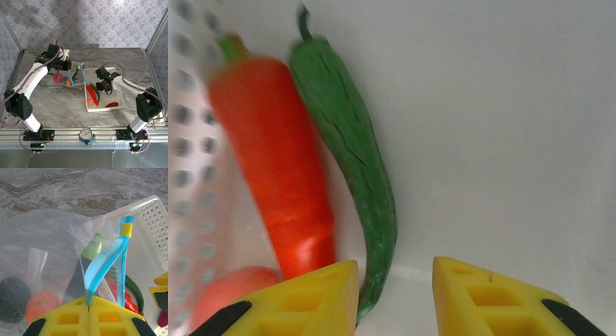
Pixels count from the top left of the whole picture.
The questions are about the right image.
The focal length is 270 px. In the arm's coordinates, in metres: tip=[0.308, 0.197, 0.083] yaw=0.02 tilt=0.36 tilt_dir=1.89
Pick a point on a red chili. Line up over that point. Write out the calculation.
Red chili: pixel (280, 161)
Where the gripper would land: (407, 219)
Gap right in the picture ≈ -0.056 m
Gap up in the picture ≈ 0.036 m
Picture right, in the arm's axes = (cos(yaw), sin(yaw)) = (cos(0.02), sin(0.02)) = (1.000, 0.020)
Picture up, in the arm's axes = (-sin(yaw), cos(yaw)) = (-0.020, 1.000)
Move = gap right * picture right + gap up * picture up = -0.056 * (1.000, 0.020) + 0.036 * (-0.020, 1.000) = (-0.057, 0.035) m
Target = tip + move = (0.308, 0.197) + (-0.057, 0.035) = (0.251, 0.232) m
Distance to move = sqrt((-0.057)^2 + 0.035^2) = 0.067 m
Already lined up (within 0.02 m)? 0.067 >= 0.02, so no
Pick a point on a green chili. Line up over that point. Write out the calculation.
Green chili: pixel (353, 154)
Where the gripper would land: (407, 219)
Gap right in the picture ≈ -0.022 m
Gap up in the picture ≈ 0.038 m
Picture right, in the arm's axes = (cos(yaw), sin(yaw)) = (cos(0.02), sin(0.02)) = (1.000, 0.020)
Picture up, in the arm's axes = (-sin(yaw), cos(yaw)) = (-0.020, 1.000)
Move = gap right * picture right + gap up * picture up = -0.022 * (1.000, 0.020) + 0.038 * (-0.020, 1.000) = (-0.023, 0.038) m
Target = tip + move = (0.308, 0.197) + (-0.023, 0.038) = (0.285, 0.235) m
Distance to move = sqrt((-0.023)^2 + 0.038^2) = 0.044 m
Already lined up (within 0.02 m)? 0.044 >= 0.02, so no
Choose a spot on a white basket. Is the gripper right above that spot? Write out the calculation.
White basket: pixel (504, 105)
Where the gripper would land: (407, 219)
Gap right in the picture ≈ 0.052 m
Gap up in the picture ≈ 0.062 m
Picture right, in the arm's axes = (cos(yaw), sin(yaw)) = (cos(0.02), sin(0.02)) = (1.000, 0.020)
Picture up, in the arm's axes = (-sin(yaw), cos(yaw)) = (-0.020, 1.000)
Move = gap right * picture right + gap up * picture up = 0.052 * (1.000, 0.020) + 0.062 * (-0.020, 1.000) = (0.051, 0.063) m
Target = tip + move = (0.308, 0.197) + (0.051, 0.063) = (0.359, 0.260) m
Distance to move = sqrt(0.051^2 + 0.063^2) = 0.081 m
Lined up (within 0.02 m)? 0.081 >= 0.02, so no
